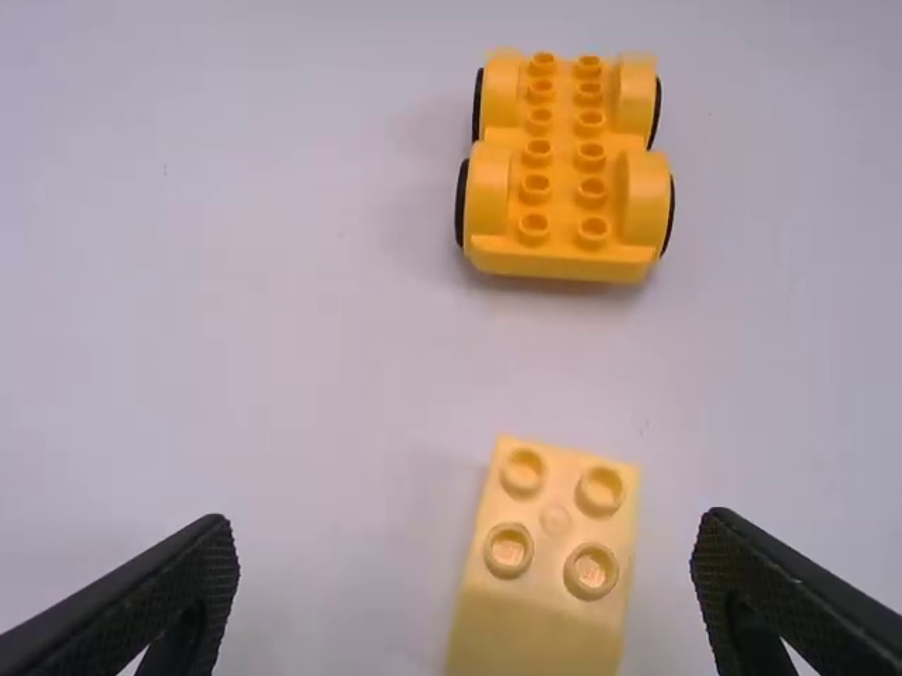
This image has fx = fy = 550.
1. What horizontal-and-vertical displacement aligns the gripper with the paler yellow block at <546, 583>? I need it in mm.
right by 15 and down by 13
